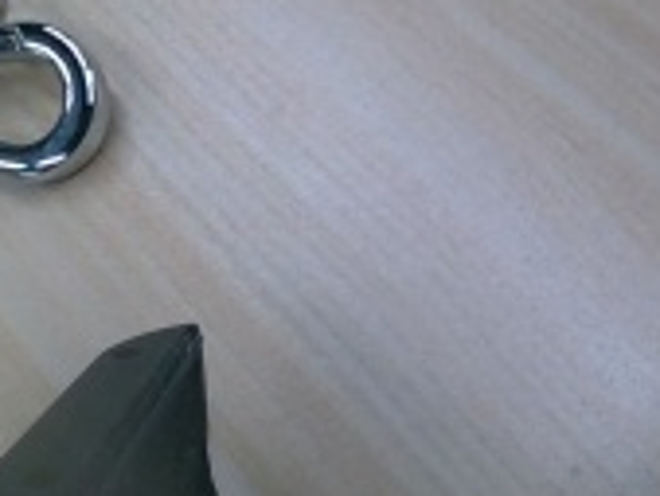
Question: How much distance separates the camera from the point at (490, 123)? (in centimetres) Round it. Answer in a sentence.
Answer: The z-distance from the camera to the point at (490, 123) is 13 cm.

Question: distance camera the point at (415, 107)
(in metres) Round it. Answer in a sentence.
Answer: Looking through the camera, the point at (415, 107) is about 0.13 m away.

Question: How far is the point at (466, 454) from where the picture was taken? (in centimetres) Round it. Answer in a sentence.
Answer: Along the camera's viewing axis, the point at (466, 454) is 11 cm out.

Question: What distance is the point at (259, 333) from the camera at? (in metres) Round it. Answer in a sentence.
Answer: The camera sees the point at (259, 333) at a depth of 0.12 m.

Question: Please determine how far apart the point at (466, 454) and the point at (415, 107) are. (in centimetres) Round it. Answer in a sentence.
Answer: distance from the point at (466, 454) to the point at (415, 107) is roughly 5 cm

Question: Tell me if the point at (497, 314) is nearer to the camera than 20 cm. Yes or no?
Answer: Yes.

